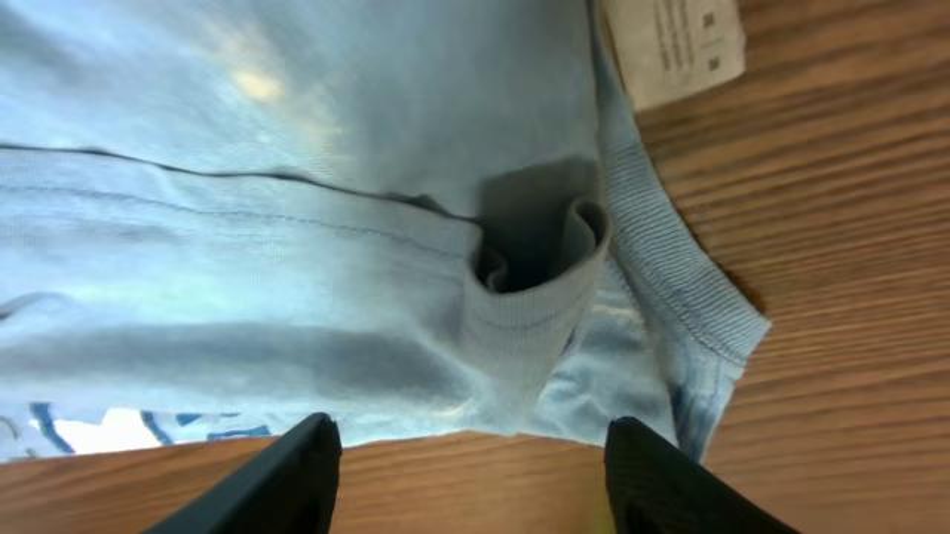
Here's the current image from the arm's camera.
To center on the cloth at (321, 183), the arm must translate left.
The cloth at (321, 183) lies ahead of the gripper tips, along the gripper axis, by 0.032 m.
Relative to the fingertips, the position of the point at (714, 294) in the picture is higher.
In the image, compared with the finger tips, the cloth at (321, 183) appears higher.
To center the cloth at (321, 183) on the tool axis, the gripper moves 0.033 m to the left and 0.043 m up.
